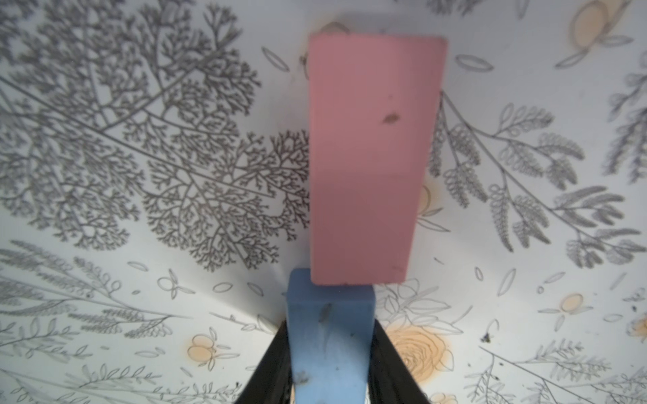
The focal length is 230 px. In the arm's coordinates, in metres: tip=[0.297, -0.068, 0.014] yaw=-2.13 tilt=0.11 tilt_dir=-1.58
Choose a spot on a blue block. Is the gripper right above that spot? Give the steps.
Blue block: at (329, 350)
Where the gripper would land: (326, 329)
Offset right in the image ≈ -0.001 m
Offset up in the image ≈ 0.009 m, ignoring height (the point only appears below the landing spot because of the viewpoint)
Image right, in the arm's axes = (cos(yaw), sin(yaw)) = (cos(-2.13), sin(-2.13)) = (-0.531, -0.848)
Image up, in the arm's axes = (-sin(yaw), cos(yaw)) = (0.848, -0.531)
Move = offset right × image right + offset up × image up = -0.001 × (-0.531, -0.848) + 0.009 × (0.848, -0.531) = (0.008, -0.004) m
Goal = tip + move = (0.297, -0.068) + (0.008, -0.004) = (0.305, -0.072) m
Length of the move = √(0.008² + (-0.004)²) = 0.009 m
Lined up (within 0.02 m)? 0.009 < 0.02, so yes
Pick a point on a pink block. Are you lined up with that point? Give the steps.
Pink block: at (371, 157)
Where the gripper would land: (326, 329)
Offset right in the image ≈ 0.009 m
Offset up in the image ≈ 0.072 m
Image right, in the arm's axes = (cos(yaw), sin(yaw)) = (cos(-2.13), sin(-2.13)) = (-0.531, -0.848)
Image up, in the arm's axes = (-sin(yaw), cos(yaw)) = (0.848, -0.531)
Move = offset right × image right + offset up × image up = 0.009 × (-0.531, -0.848) + 0.072 × (0.848, -0.531) = (0.056, -0.046) m
Goal = tip + move = (0.297, -0.068) + (0.056, -0.046) = (0.353, -0.114) m
Length of the move = √(0.056² + (-0.046)²) = 0.072 m
Lined up (within 0.02 m)? 0.072 ≥ 0.02, so no
